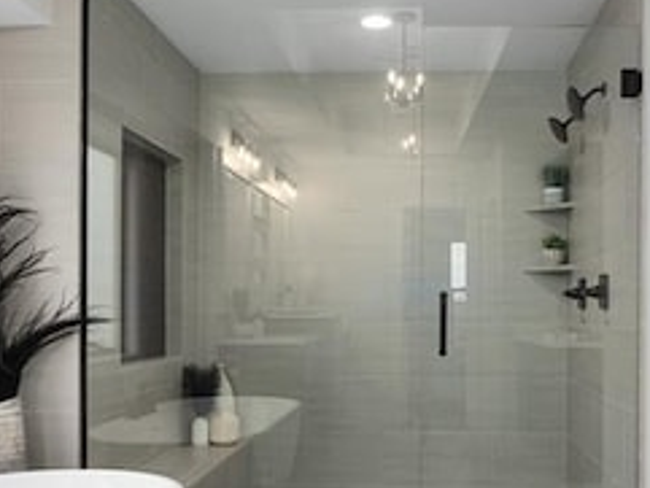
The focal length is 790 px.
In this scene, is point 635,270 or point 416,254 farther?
point 416,254

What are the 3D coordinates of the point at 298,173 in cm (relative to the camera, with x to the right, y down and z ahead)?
(-10, -29, 342)

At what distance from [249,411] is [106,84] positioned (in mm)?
1430

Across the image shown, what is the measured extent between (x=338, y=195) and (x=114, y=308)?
1.02m

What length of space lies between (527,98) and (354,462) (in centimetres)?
183

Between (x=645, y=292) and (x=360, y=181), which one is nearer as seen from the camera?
(x=645, y=292)

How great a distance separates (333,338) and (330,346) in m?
0.04

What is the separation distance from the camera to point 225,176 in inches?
135

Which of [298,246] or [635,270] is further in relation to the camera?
[298,246]

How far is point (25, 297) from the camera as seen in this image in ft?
9.87

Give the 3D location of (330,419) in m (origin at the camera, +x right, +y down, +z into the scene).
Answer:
(0.03, 0.76, 3.34)

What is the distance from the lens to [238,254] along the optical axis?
11.0ft

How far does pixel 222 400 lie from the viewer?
3367 mm

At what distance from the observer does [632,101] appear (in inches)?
115

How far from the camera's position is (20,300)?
9.87 feet

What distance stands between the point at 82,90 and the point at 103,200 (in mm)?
413

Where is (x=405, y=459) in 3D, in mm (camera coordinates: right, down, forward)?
(358, 944, 3345)

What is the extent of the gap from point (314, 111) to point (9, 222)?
128 centimetres

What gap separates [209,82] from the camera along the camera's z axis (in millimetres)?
3539

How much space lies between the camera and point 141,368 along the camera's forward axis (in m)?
3.28

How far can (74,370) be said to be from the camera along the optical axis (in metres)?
2.97
